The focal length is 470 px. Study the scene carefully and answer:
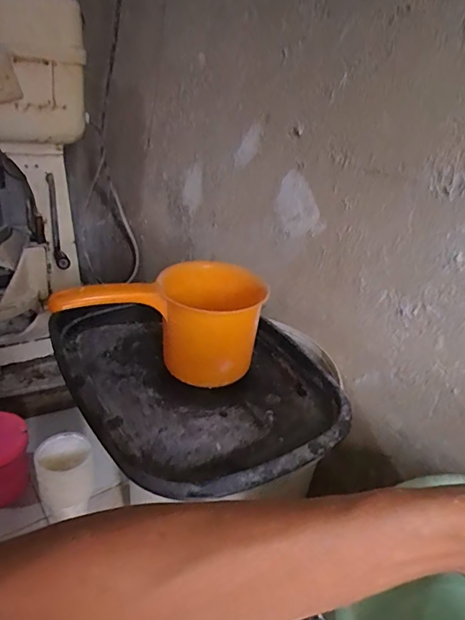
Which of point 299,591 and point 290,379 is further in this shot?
point 290,379

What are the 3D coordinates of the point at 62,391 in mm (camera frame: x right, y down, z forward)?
(-379, 181, 1051)

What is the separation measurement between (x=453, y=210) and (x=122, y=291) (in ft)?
1.27

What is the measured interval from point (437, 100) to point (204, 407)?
0.44 meters

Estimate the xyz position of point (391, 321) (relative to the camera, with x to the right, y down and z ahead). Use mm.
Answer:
(213, 15, 630)

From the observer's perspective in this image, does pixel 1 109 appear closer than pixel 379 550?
No

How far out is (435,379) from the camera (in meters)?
0.60

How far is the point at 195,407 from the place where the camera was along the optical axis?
1.863ft

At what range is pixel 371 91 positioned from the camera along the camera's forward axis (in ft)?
1.92

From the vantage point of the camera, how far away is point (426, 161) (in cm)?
54.3

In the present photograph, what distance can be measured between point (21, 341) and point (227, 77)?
2.395ft

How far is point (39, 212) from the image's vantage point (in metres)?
1.09

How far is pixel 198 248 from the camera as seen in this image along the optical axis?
0.99m

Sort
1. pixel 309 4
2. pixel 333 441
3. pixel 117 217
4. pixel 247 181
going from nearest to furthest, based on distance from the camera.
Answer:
pixel 333 441 < pixel 309 4 < pixel 247 181 < pixel 117 217

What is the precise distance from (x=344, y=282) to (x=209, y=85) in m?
0.45

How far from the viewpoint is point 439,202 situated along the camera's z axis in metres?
0.54

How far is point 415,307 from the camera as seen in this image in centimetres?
59.5

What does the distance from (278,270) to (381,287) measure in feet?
0.65

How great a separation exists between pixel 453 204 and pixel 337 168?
0.17m

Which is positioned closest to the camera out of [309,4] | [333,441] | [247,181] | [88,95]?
[333,441]

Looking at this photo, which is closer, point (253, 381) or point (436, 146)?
point (436, 146)

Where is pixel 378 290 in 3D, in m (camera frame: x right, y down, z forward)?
(0.199, -0.026, 0.636)

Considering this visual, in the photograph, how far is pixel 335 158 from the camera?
0.64 meters
